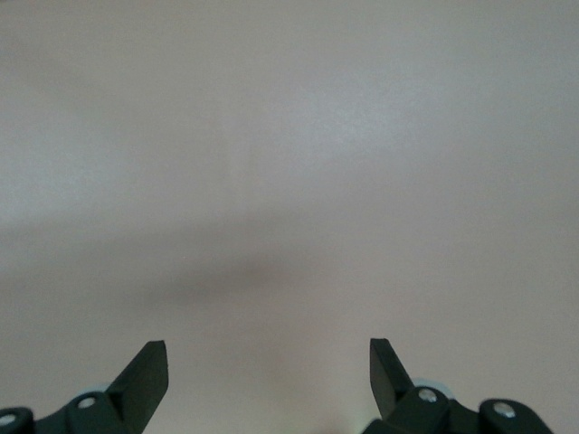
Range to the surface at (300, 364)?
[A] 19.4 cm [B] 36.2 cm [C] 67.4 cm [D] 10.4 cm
C
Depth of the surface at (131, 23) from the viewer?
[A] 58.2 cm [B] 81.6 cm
A
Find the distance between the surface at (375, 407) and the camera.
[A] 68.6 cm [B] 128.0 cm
A
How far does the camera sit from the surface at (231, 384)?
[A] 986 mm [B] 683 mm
B
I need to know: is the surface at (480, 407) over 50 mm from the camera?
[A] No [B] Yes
B
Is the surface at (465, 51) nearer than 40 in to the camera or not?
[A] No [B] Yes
B
